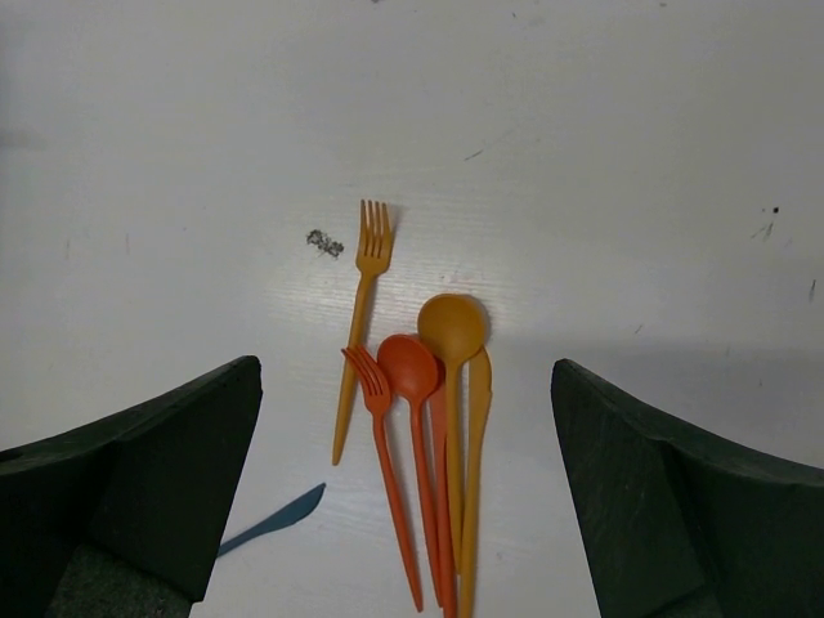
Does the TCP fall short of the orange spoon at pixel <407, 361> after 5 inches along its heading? no
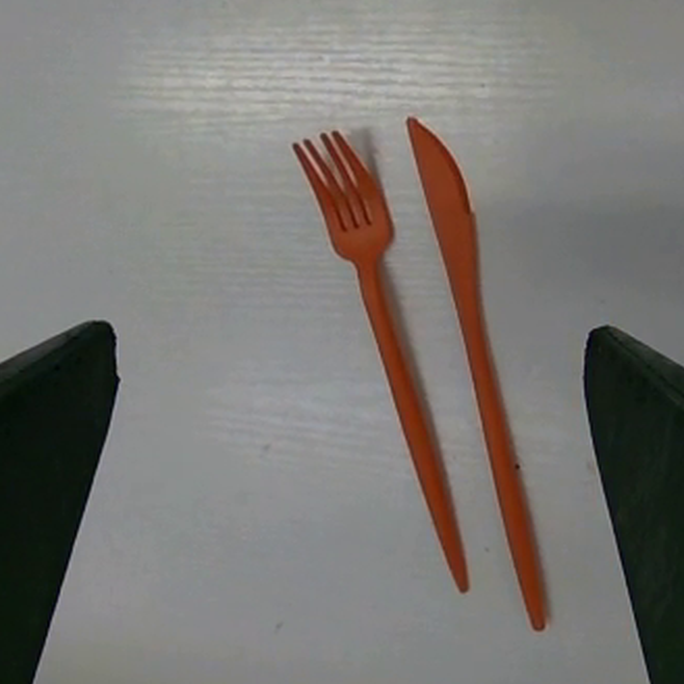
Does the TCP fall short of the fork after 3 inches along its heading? yes
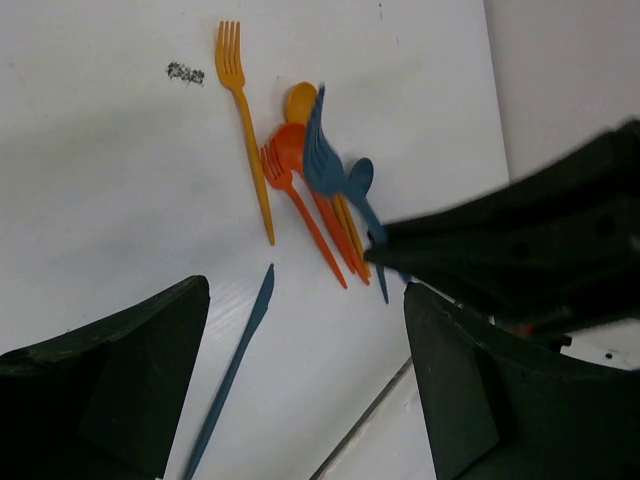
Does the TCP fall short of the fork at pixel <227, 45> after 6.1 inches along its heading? yes
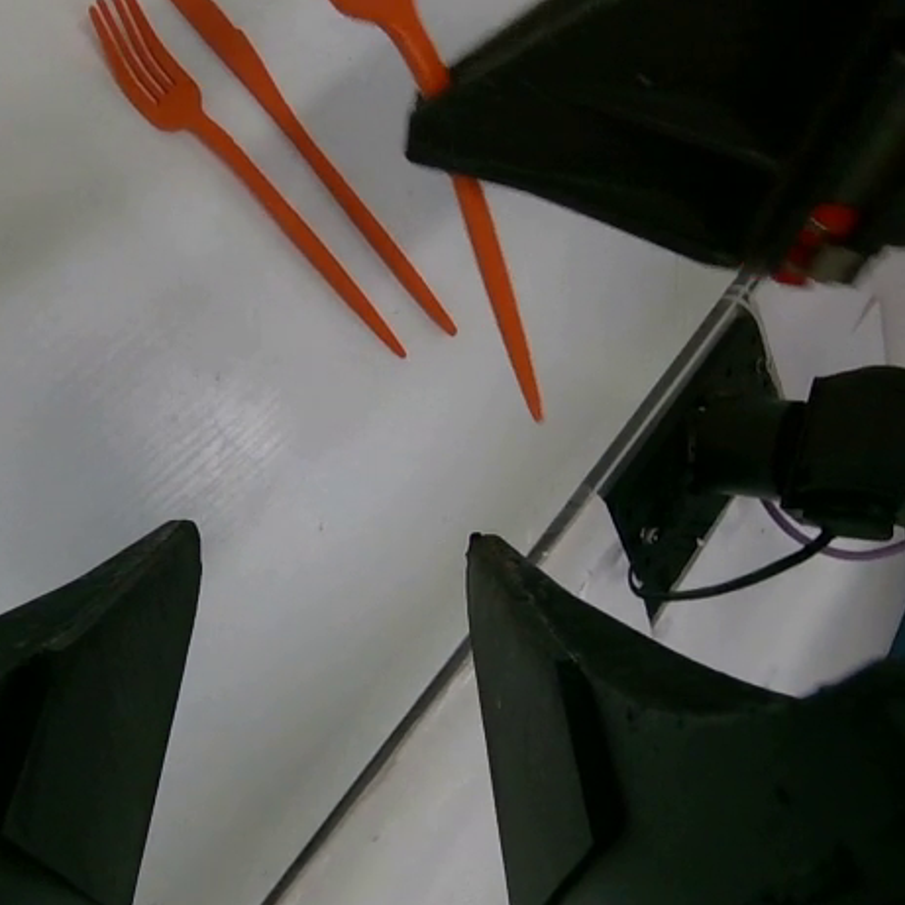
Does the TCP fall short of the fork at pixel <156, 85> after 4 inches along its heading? yes
